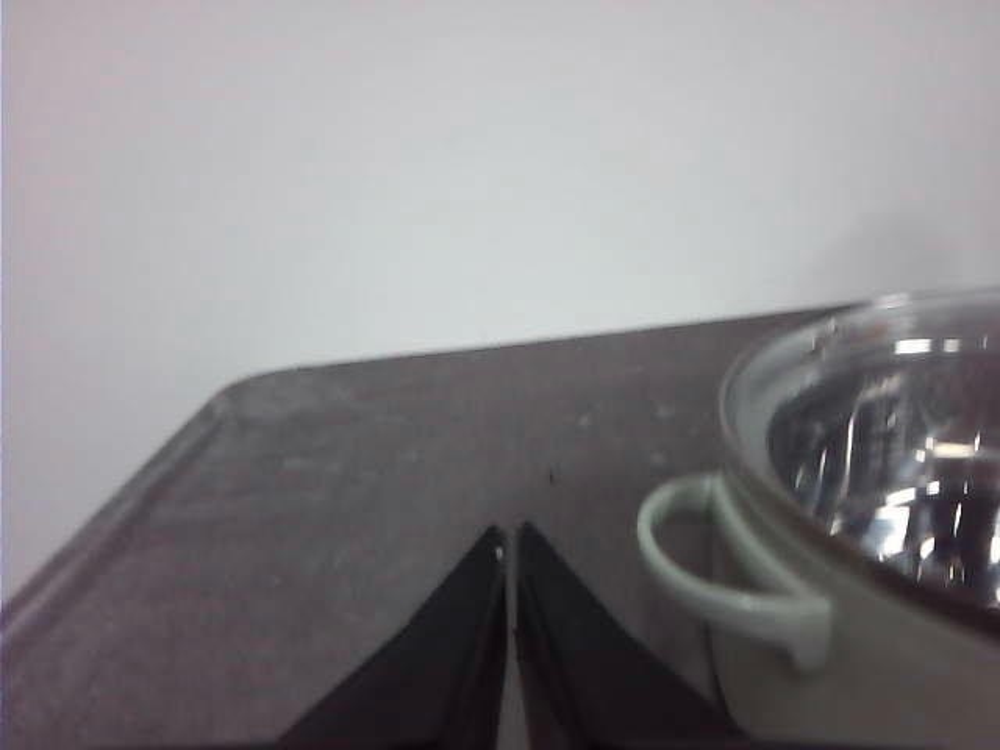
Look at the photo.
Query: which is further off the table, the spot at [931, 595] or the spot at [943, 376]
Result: spot at [931, 595]
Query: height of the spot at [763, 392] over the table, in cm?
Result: 13.7
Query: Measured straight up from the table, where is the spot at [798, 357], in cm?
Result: 14.1
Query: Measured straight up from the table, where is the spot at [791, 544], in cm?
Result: 13.5
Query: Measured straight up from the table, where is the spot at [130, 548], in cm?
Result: 0.0
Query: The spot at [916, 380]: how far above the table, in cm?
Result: 12.0
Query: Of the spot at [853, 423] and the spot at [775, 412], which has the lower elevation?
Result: spot at [853, 423]
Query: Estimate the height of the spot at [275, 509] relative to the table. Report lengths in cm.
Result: 0.0
